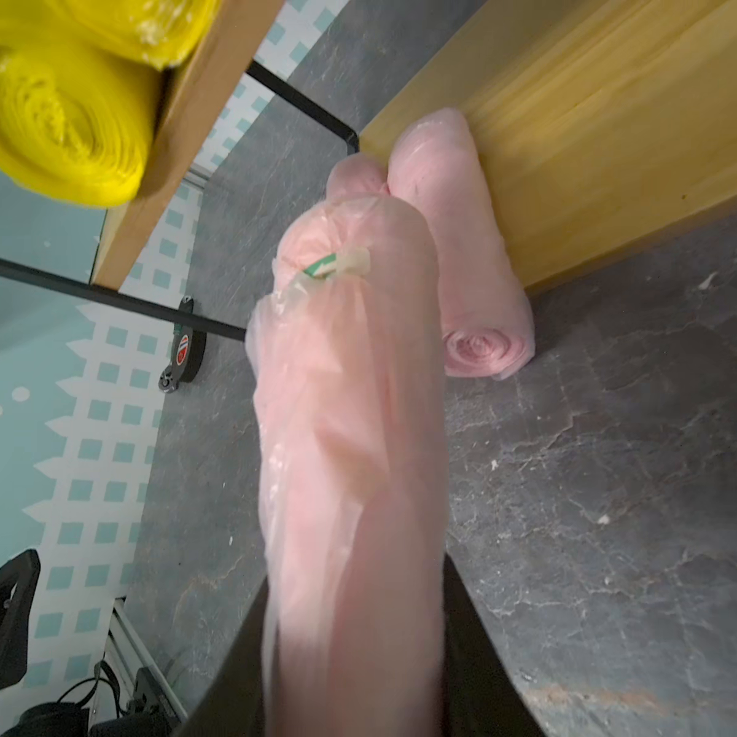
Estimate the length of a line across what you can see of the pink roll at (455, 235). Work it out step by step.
Actual size ≈ 14.0 cm
Edge pixels: (420, 119), (500, 378)
Apparent size = √((500 − 420)² + (378 − 119)²) = 271 px
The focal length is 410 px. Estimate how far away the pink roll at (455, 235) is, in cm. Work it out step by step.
Depth = focal length × actual size ÷ apparent size = 410 × 14.0 ÷ 271 = 21.2 cm
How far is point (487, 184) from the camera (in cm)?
24.2
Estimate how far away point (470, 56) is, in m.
0.28
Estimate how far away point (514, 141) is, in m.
0.23
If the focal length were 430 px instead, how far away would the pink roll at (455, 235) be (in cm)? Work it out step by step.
Depth = focal length × actual size ÷ apparent size = 430 × 14.0 ÷ 271 = 22.2 cm
